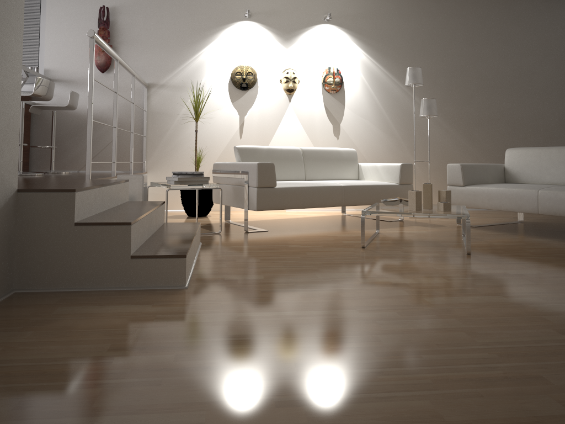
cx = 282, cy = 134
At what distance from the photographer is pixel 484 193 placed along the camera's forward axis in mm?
4172

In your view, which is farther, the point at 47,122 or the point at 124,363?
the point at 47,122

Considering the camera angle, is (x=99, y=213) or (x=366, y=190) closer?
(x=99, y=213)

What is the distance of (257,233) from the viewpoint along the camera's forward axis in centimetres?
394

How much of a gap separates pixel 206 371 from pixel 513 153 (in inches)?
164

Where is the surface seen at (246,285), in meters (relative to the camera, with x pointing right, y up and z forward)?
(-0.17, -0.71, 2.28)

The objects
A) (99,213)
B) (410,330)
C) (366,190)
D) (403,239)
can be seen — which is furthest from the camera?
(366,190)

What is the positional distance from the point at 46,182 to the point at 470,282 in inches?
94.4

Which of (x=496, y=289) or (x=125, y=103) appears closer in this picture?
(x=496, y=289)

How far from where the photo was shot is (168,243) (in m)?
2.54

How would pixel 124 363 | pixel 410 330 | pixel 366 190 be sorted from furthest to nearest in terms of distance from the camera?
pixel 366 190 → pixel 410 330 → pixel 124 363

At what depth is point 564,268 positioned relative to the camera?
2.71 metres

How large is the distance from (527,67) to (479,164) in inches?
96.2

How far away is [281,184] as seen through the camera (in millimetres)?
4107

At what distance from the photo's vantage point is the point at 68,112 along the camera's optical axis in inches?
220

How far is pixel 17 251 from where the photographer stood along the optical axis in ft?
7.05

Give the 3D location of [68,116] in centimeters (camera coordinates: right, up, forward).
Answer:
(-247, 21, 557)

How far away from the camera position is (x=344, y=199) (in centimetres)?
433

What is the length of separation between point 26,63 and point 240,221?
325 centimetres

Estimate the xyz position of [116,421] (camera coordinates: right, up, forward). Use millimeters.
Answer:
(-372, -640, 1079)

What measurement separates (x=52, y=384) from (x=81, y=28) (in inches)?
200

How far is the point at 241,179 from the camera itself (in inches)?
162

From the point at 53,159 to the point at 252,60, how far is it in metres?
2.47
